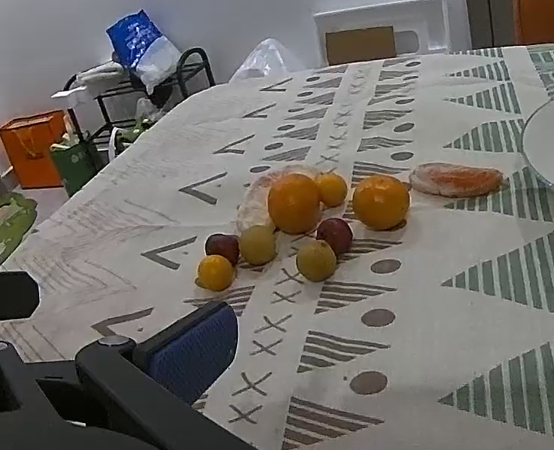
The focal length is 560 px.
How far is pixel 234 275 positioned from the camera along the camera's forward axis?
1.253 feet

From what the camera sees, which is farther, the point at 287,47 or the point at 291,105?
the point at 287,47

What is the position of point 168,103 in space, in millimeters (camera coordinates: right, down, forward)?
(-437, -460, 2141)

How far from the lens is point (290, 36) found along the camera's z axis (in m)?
1.959

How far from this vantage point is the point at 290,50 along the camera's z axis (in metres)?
1.988

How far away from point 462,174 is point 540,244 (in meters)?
0.084

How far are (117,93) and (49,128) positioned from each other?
0.475 metres

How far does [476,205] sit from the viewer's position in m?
0.370

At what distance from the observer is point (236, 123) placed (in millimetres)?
624

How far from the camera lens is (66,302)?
409 millimetres

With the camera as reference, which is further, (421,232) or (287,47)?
(287,47)

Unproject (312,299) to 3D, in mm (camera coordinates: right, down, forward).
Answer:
(21, 45, 343)

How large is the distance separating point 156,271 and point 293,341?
0.484 feet

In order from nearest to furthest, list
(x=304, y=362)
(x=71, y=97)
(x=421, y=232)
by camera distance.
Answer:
1. (x=304, y=362)
2. (x=421, y=232)
3. (x=71, y=97)

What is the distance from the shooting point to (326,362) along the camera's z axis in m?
0.292

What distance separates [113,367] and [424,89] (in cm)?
51.8

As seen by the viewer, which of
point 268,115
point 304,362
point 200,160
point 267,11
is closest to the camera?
point 304,362

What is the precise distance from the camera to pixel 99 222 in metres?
0.508

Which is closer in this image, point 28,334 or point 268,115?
point 28,334

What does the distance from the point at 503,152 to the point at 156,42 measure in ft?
6.161

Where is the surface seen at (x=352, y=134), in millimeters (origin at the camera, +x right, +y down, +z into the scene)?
(69, -83, 509)

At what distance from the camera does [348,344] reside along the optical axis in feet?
0.981

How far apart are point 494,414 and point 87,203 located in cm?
44.4
